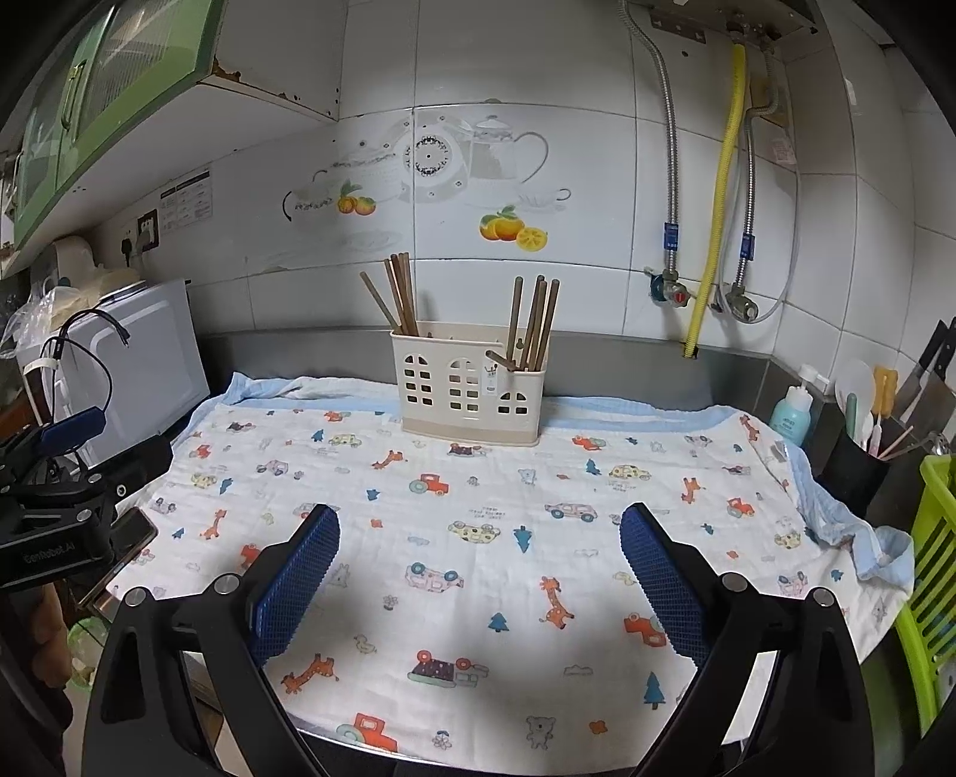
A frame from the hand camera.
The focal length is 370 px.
What's the actual width across the cream plastic utensil holder, in centimeters? Write numbers in words. Nineteen centimetres
For the log: distance between the printed cloth located at (478, 538) and the blue bottle located at (792, 413), in centimeters? Write numbers in words. Forty-eight centimetres
Farther one, the printed cloth or the cream plastic utensil holder? The cream plastic utensil holder
Find the distance between the blue bottle and the camera. (in centimeters) Write numbers in words. Forty centimetres
